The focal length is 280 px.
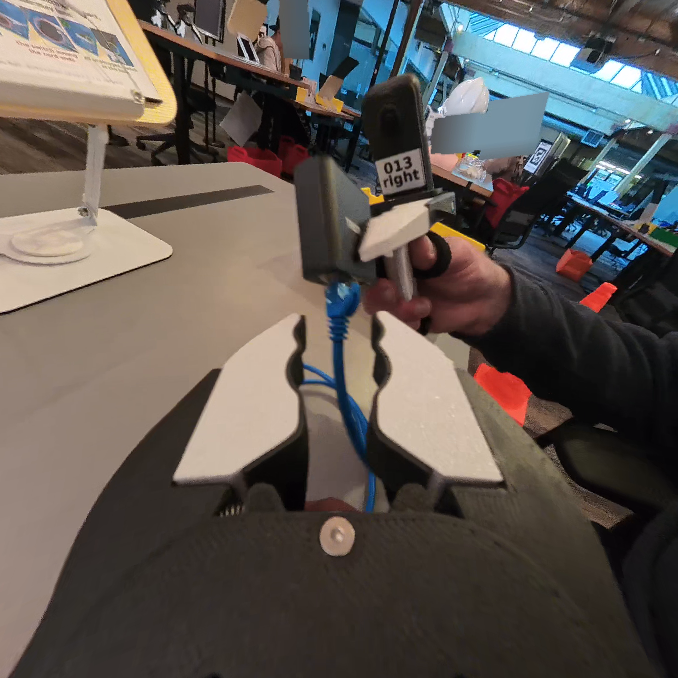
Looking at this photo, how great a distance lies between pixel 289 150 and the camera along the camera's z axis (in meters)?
3.08

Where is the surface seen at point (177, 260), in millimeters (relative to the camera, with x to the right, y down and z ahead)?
(-232, -113, 410)

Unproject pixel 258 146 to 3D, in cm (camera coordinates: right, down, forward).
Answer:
(-89.3, -214.4, 316.1)

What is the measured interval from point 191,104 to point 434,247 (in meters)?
2.97

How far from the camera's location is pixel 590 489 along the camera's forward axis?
0.26 metres

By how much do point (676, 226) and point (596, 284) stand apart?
1.05 meters

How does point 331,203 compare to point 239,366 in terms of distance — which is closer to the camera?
point 239,366

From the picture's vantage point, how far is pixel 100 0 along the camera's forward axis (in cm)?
30.5

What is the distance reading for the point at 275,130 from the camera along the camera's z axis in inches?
118.01

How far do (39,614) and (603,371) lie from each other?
0.46 meters

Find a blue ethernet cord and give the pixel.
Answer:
[339,366]

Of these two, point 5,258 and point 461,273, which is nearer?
point 461,273

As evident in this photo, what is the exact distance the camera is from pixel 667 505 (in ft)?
0.81

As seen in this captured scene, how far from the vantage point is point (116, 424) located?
0.23 m

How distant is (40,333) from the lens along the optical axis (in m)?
0.27

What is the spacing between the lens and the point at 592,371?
283 mm

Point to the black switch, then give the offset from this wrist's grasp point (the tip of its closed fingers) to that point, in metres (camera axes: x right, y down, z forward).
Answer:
(329, 219), offset (-0.004, -0.041, -0.021)

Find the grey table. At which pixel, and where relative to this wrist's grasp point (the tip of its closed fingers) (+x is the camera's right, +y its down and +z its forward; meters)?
(147, 349), offset (-0.196, 0.021, 0.147)

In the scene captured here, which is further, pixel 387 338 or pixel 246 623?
pixel 387 338

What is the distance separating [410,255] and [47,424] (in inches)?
11.81
